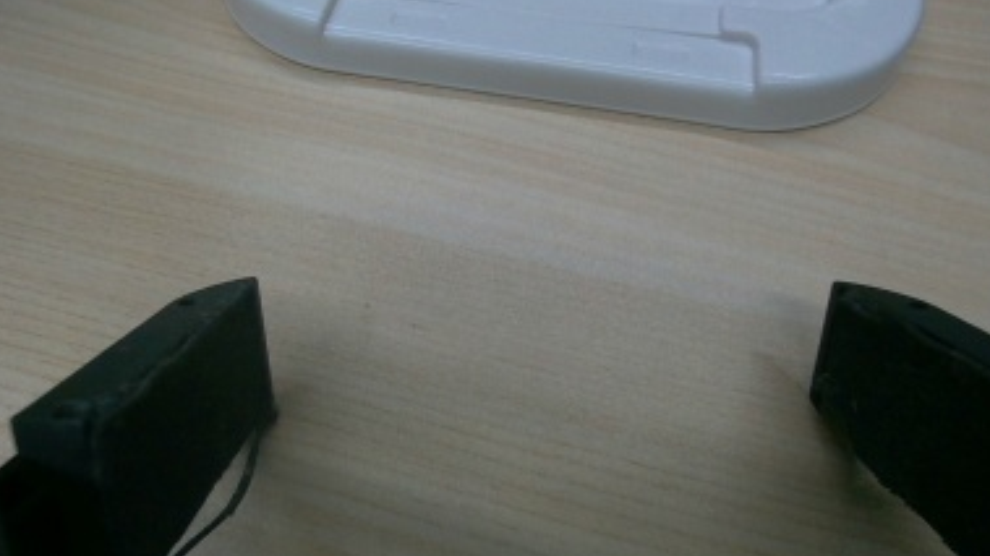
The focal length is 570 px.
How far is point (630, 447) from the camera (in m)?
0.093
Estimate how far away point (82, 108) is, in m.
0.128
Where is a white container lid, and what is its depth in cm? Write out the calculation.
Pixel: (743, 37)
Opposite edges: (254, 39), (912, 39)
Apparent span = 912 − 254 = 658 px
Actual span ≈ 14.7 cm
Depth = focal length × actual span ÷ apparent span = 570 × 14.7 ÷ 658 = 12.7 cm
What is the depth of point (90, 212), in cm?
11.5
